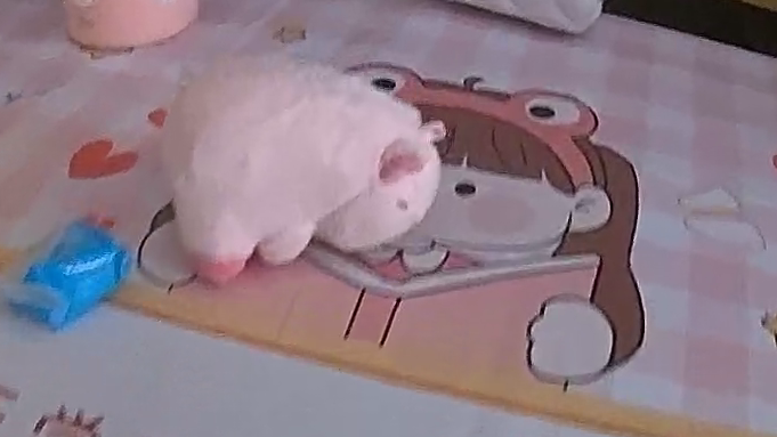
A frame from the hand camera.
How wide must the gripper open to fit around the pink plush toy in centimetres?
Answer: Maybe 9.5 cm.
I want to know how far the pink plush toy is from the camera. (Unit: centimetres)
Answer: I'd estimate 29.4 cm.
I want to know how far the small blue packet near (x=80, y=265) is from the pink plush toy near (x=282, y=152). (Unit: centimetres)
Answer: Around 8.7 cm.
